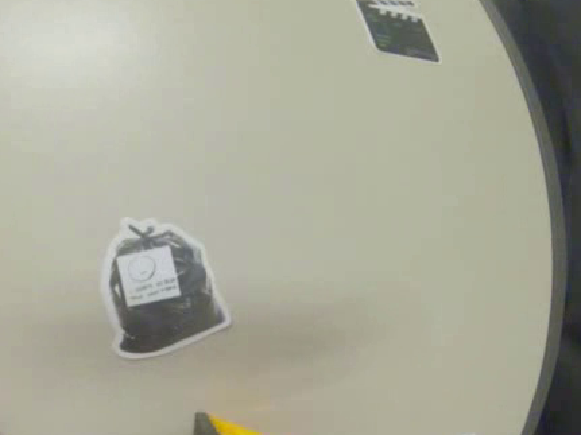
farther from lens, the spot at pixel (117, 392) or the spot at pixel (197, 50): The spot at pixel (197, 50)
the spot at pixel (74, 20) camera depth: 5 inches
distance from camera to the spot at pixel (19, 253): 4 inches
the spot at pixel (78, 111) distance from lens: 5 inches
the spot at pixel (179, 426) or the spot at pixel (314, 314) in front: The spot at pixel (179, 426)
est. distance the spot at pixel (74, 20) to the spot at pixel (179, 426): 7 inches
